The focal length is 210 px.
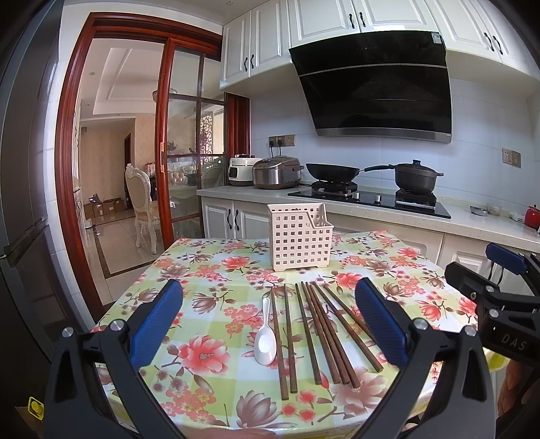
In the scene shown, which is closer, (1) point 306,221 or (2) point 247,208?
(1) point 306,221

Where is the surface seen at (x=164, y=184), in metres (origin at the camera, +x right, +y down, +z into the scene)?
(-0.754, -0.274, 1.357)

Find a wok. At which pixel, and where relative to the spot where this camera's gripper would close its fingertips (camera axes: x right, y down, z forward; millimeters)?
(332,171), offset (321, -293, 868)

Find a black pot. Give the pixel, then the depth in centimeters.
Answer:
(417, 176), 74.5 centimeters

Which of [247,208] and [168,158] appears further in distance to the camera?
[168,158]

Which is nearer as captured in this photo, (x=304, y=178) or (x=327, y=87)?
(x=327, y=87)

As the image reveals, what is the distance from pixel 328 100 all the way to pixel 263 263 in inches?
42.39

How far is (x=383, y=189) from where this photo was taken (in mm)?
1181

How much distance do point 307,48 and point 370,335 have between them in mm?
1327

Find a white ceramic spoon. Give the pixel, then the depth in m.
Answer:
[266,341], 0.256 m

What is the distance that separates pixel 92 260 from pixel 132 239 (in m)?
0.850

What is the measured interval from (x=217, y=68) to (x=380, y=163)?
1610mm

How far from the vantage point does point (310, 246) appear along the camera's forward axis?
477mm

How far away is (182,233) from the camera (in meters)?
1.592

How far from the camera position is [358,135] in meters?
1.135

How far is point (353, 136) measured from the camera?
123.9 cm

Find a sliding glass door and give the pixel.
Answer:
(189, 152)

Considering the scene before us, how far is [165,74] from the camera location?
1131 millimetres

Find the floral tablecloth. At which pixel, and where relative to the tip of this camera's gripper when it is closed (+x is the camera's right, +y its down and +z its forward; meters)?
[216, 270], offset (-0.129, 0.084, 0.362)

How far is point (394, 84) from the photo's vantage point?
2.539 ft

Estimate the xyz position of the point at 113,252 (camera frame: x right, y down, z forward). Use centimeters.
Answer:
(-210.2, 41.4, 222.9)

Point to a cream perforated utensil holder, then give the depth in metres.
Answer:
(299, 238), 0.468 metres

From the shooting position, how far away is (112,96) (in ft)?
9.034
